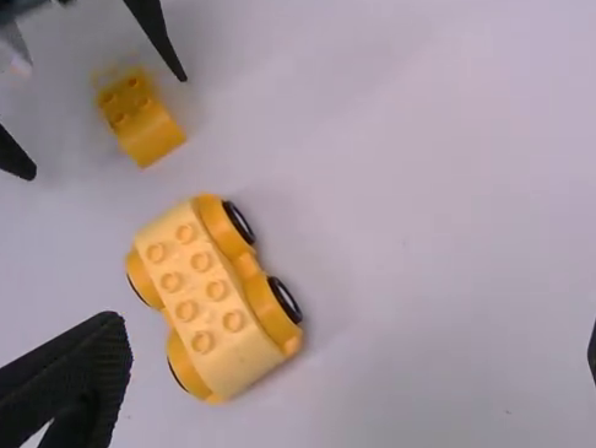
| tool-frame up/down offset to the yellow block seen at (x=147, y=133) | Down by 32 mm |
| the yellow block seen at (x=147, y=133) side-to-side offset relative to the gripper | Left by 118 mm |
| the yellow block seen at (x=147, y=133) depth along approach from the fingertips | 180 mm |
